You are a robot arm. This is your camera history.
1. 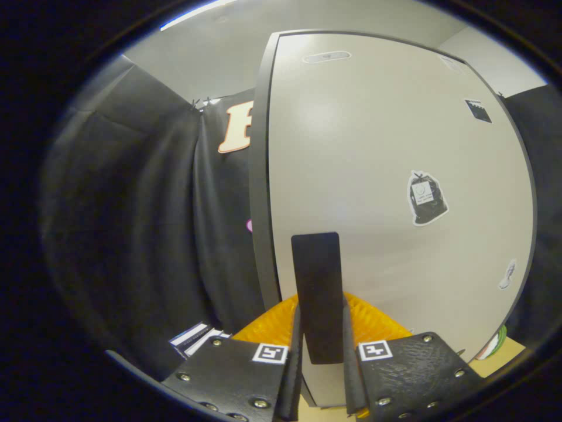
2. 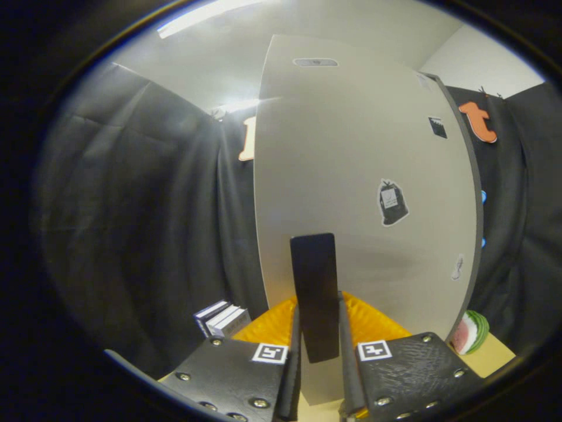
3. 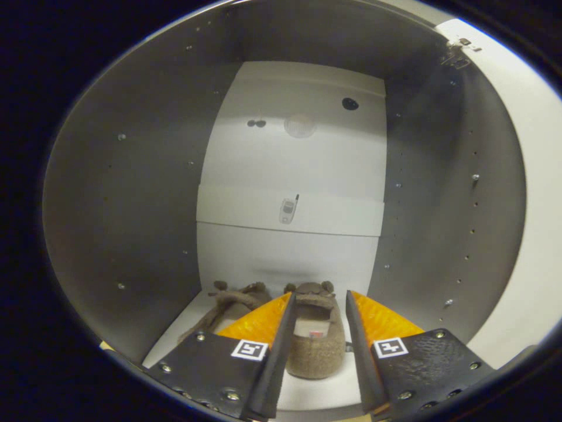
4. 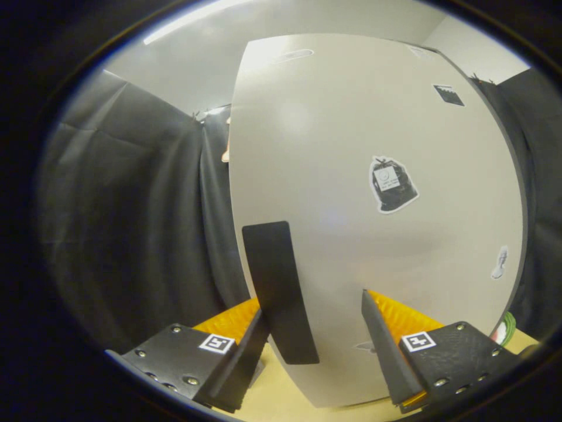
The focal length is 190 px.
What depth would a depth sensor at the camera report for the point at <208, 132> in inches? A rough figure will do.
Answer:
Approximately 34 inches.
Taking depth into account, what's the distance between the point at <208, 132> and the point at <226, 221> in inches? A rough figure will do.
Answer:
I get 21 inches.
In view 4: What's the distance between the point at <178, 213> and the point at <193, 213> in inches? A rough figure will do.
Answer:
About 3 inches apart.
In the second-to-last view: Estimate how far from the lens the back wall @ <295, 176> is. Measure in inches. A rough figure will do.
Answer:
Its depth is about 13 inches.
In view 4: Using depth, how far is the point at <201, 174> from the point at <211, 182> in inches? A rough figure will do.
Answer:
Close to 3 inches.
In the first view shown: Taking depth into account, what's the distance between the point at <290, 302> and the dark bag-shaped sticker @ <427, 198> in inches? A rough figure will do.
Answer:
About 6 inches apart.
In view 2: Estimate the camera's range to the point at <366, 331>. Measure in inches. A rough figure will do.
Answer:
Approximately 3 inches.
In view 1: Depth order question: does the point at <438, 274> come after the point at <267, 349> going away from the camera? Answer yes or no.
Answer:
Yes
